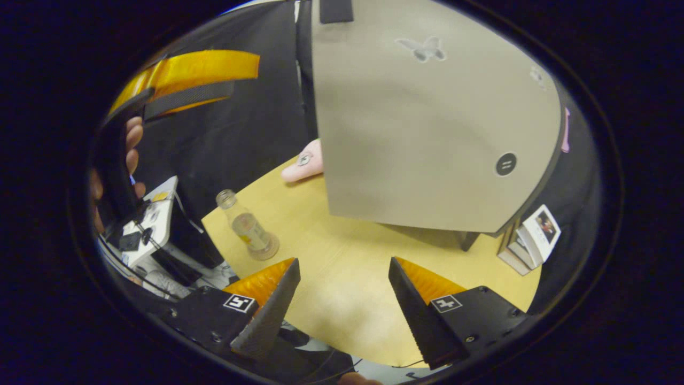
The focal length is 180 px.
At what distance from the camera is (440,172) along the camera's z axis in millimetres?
191

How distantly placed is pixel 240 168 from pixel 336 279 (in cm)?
78.3

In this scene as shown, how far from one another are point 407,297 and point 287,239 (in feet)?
1.109

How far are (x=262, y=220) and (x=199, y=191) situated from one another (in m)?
0.861

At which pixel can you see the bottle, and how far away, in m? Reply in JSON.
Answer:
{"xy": [247, 227], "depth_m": 0.276}

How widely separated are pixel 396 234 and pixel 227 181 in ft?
2.833

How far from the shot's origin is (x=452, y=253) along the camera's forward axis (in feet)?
1.133

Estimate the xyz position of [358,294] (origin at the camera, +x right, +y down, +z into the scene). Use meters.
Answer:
(0.030, 0.216, 0.286)

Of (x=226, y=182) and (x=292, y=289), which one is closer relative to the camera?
(x=292, y=289)

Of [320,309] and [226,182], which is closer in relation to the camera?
[320,309]

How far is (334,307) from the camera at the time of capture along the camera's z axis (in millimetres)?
266

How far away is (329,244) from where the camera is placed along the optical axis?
14.68 inches

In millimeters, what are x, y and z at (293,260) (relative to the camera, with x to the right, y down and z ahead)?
(-45, 65, 141)

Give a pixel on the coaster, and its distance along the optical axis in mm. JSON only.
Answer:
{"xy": [267, 253], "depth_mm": 325}

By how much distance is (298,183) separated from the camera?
525 mm

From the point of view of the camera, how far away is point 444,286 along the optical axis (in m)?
0.086

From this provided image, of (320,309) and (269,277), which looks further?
(320,309)

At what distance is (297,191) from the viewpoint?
1.633 feet

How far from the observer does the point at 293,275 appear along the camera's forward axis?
0.130m
